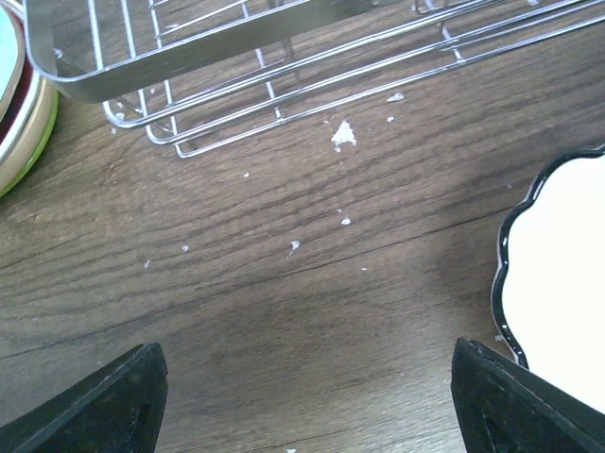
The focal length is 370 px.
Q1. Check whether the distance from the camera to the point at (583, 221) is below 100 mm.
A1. No

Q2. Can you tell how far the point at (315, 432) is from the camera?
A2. About 189 mm

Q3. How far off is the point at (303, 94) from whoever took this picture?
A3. About 250 mm

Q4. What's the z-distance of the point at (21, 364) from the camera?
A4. About 220 mm

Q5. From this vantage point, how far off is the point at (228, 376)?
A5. About 203 mm

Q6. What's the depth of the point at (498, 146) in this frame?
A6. About 221 mm

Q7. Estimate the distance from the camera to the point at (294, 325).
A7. About 206 mm

